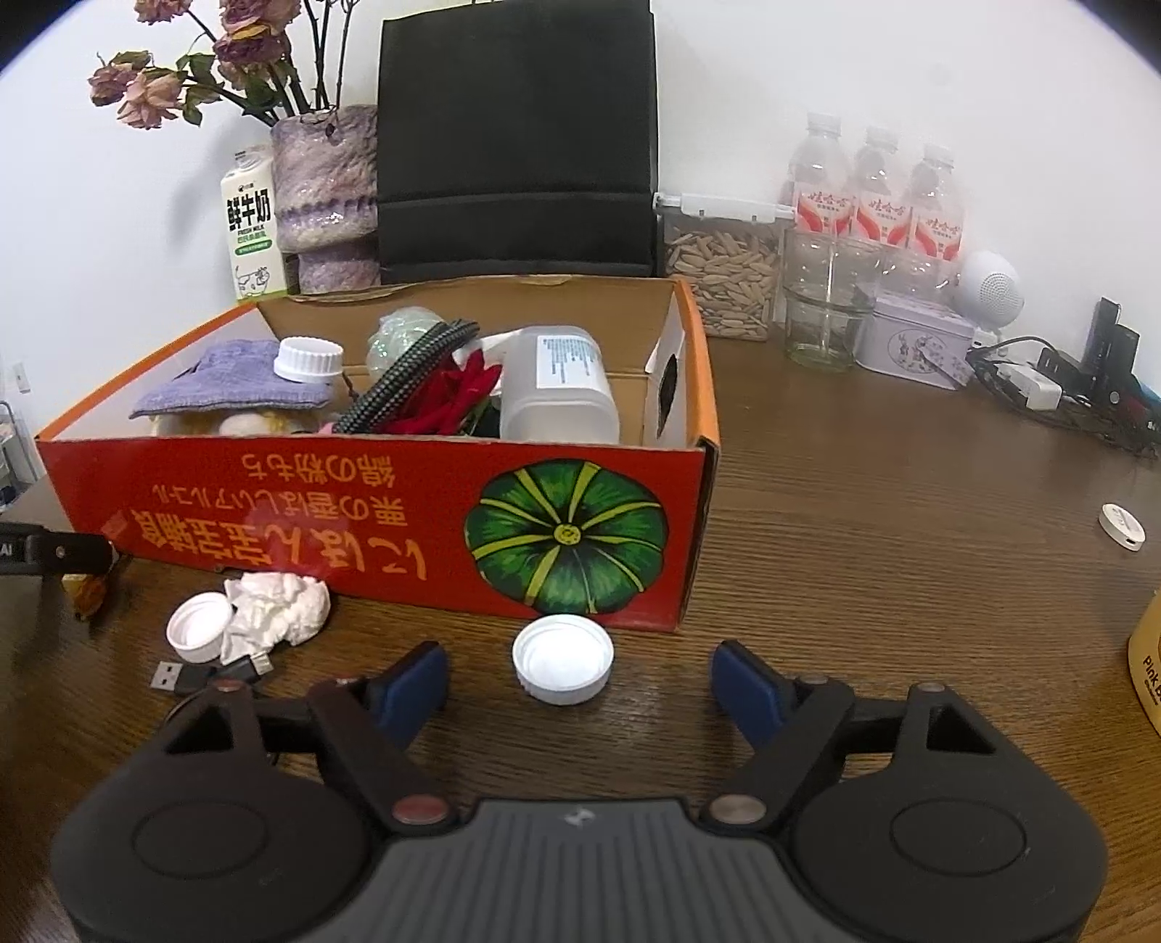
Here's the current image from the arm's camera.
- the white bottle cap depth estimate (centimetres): 16.0
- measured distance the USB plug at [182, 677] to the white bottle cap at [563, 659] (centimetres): 13.7
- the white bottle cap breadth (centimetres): 3.1
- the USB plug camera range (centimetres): 14.7
